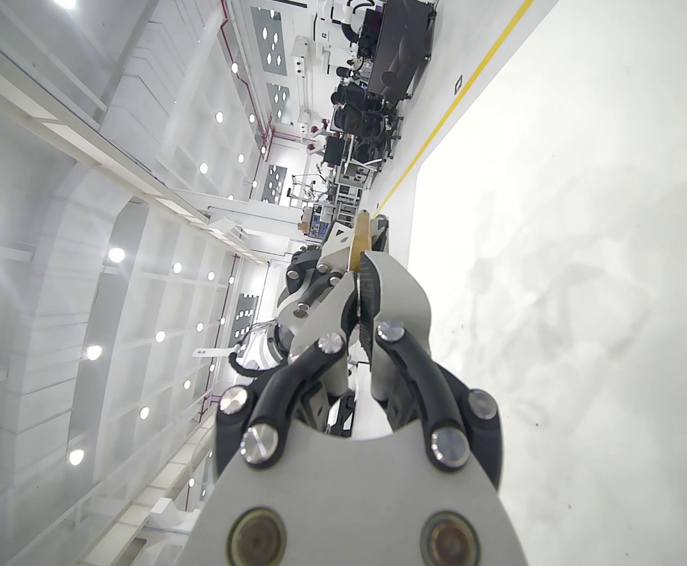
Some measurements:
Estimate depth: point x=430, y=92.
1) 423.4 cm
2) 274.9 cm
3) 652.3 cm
2) 274.9 cm
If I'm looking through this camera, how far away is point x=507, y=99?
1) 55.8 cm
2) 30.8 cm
2) 30.8 cm
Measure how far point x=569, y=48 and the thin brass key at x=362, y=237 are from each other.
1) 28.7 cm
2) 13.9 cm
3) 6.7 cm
1) 28.7 cm
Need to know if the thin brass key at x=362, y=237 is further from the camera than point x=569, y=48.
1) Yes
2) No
2) No
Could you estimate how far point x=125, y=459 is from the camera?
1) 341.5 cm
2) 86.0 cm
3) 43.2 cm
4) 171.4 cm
1) 341.5 cm
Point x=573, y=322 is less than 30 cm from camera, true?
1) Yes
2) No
1) Yes
